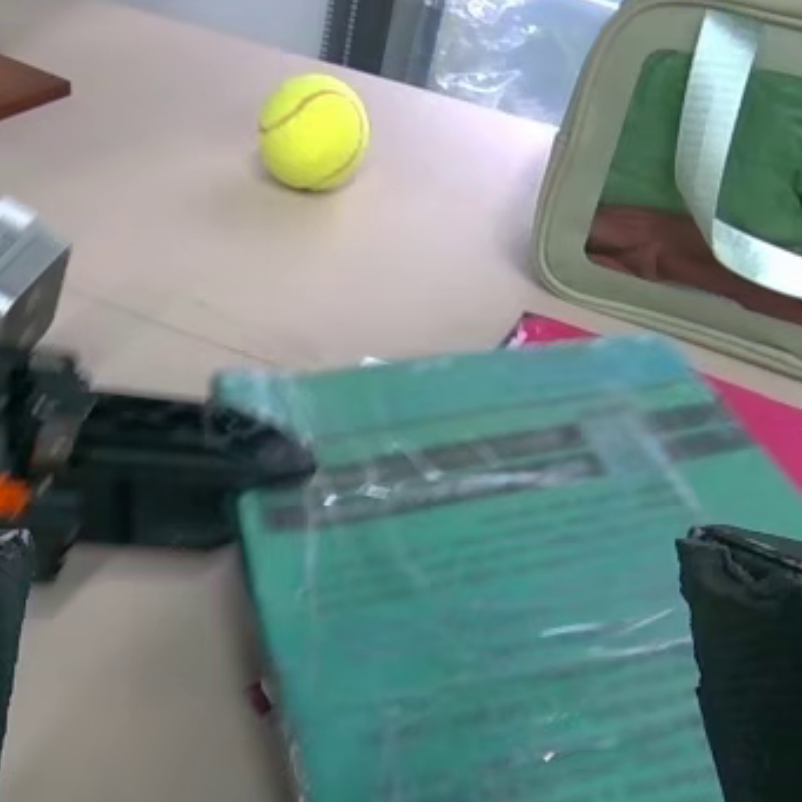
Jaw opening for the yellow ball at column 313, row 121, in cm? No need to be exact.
6 centimetres
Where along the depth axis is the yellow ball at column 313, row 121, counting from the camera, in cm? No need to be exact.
49 centimetres
